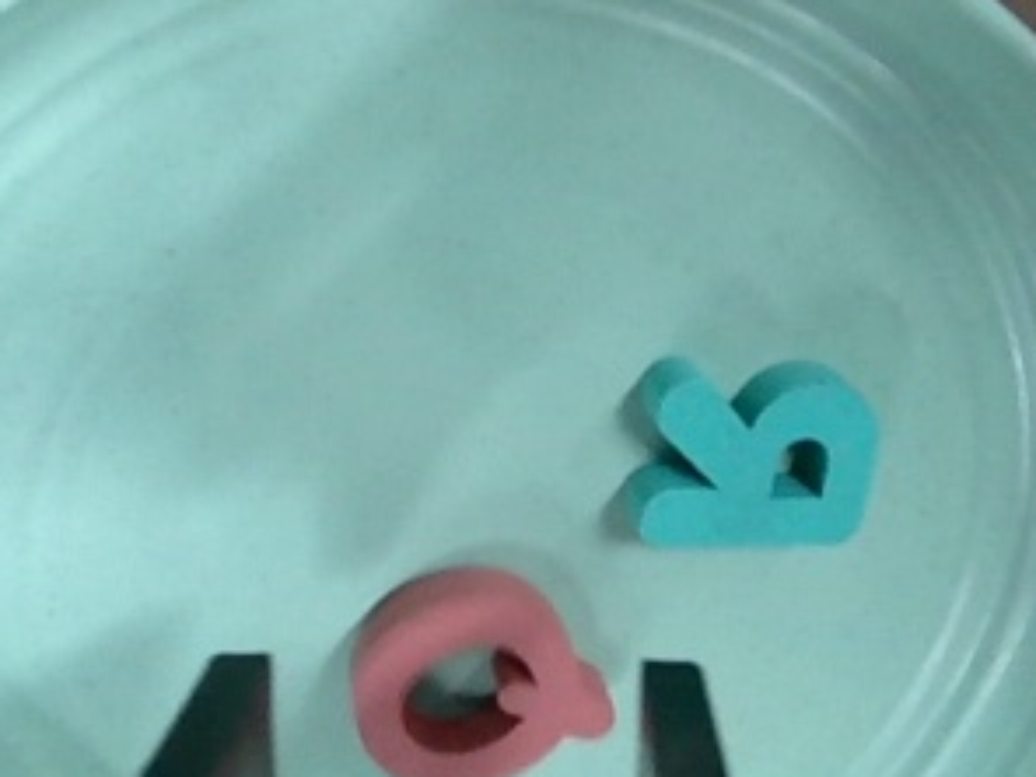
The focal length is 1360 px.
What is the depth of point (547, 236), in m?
0.18
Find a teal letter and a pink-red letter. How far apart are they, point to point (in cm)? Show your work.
Teal letter: pixel (743, 456), depth: about 18.7 cm
Pink-red letter: pixel (477, 684), depth: about 19.9 cm
Offset in the image plane: about 5.1 cm
Depth offset = 19.9 - 18.7 = 1.2 cm
Total distance = sqrt(offset in the image plane^2 + depth offset^2) = sqrt(5.1^2 + 1.2^2) = 5.2 cm
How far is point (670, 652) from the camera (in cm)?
20.4
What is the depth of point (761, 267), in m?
0.19
